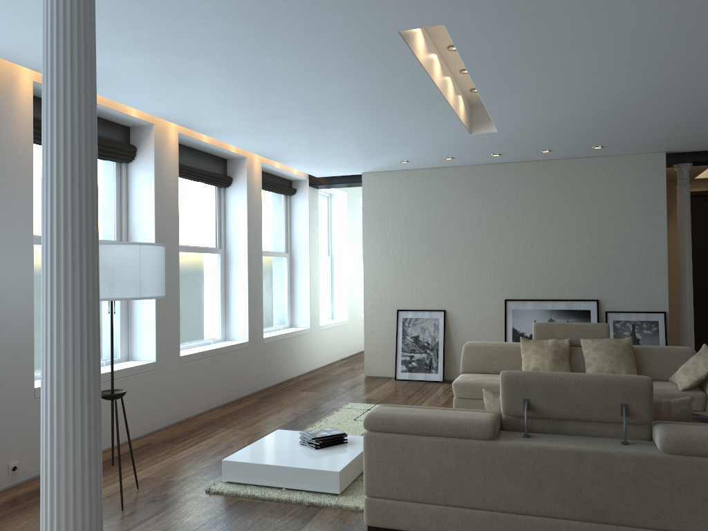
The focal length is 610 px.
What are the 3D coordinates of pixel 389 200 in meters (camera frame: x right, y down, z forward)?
(0.52, -0.95, 8.88)

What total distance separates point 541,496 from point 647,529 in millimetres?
520

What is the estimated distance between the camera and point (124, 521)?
377 cm

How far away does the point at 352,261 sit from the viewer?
1153 cm

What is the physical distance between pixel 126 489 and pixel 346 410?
110 inches

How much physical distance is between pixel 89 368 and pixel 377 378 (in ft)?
23.4

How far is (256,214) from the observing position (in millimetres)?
7966

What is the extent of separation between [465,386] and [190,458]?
2.81 metres

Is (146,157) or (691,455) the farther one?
(146,157)

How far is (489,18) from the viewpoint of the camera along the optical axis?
11.8ft

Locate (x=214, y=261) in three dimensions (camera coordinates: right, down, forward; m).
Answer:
(-1.73, -0.06, 7.63)

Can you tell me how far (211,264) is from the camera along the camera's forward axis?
7566 millimetres

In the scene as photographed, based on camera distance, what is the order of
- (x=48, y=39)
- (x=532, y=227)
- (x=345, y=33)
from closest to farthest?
(x=48, y=39)
(x=345, y=33)
(x=532, y=227)

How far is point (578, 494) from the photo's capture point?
10.4 ft

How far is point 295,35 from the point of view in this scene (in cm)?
382

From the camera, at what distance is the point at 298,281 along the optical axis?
965 cm

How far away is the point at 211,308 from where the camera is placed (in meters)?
7.53

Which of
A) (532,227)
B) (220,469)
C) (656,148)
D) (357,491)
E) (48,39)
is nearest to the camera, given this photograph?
(48,39)

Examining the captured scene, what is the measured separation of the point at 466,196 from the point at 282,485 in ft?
17.6

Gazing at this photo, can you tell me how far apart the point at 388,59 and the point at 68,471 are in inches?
132

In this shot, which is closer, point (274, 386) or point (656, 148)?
point (656, 148)

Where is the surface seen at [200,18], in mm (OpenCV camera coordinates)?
(-890, -1430, 3548)

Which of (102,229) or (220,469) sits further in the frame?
(102,229)
